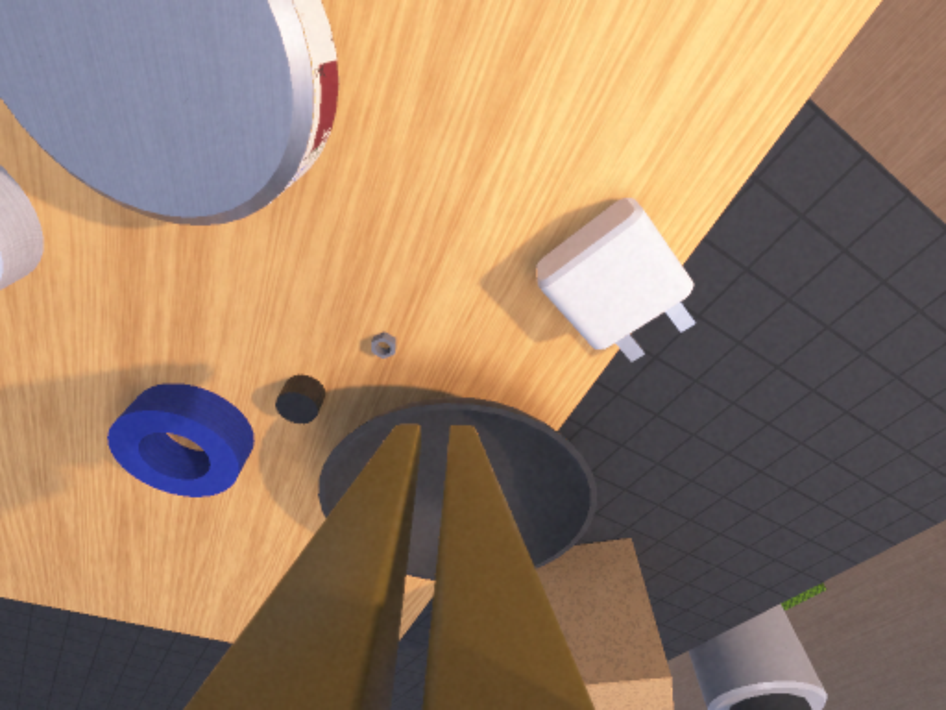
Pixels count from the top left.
how far to the nut from the fingertips
Report lengths in centimeters. -> 9.4
Should you shift left or right to be lined up with the bowl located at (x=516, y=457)? -> right
Before grasping the plug, should you move the gripper right? Answer yes or no. -> yes
